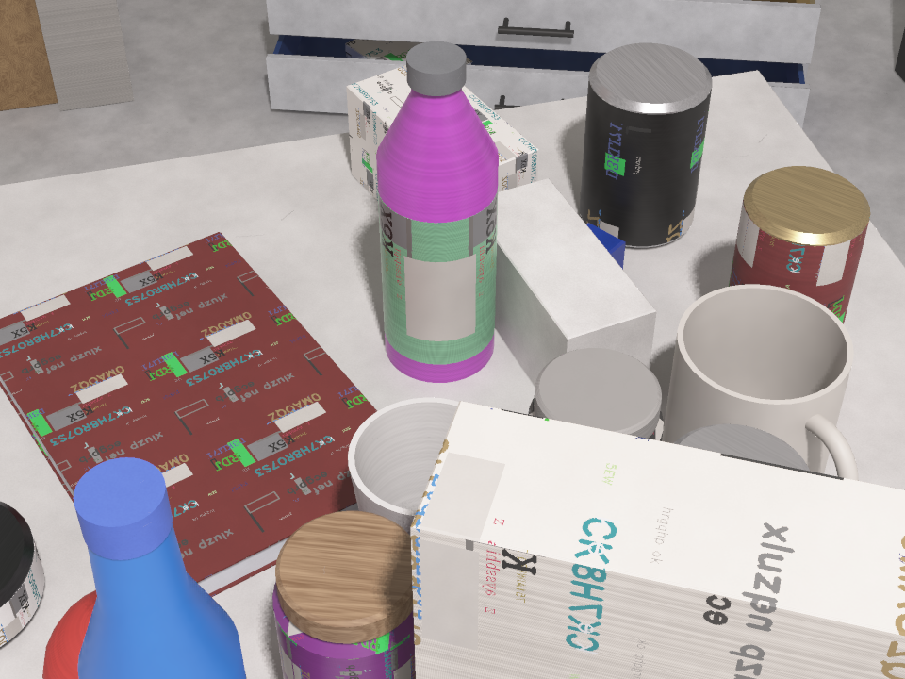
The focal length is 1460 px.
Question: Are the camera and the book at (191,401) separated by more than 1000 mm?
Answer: No

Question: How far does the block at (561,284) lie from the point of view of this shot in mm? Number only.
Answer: 803

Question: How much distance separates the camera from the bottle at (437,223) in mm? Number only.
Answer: 762

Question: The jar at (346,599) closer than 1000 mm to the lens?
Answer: Yes

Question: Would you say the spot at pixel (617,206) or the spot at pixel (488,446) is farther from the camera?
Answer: spot at pixel (617,206)

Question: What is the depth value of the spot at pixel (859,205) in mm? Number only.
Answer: 765

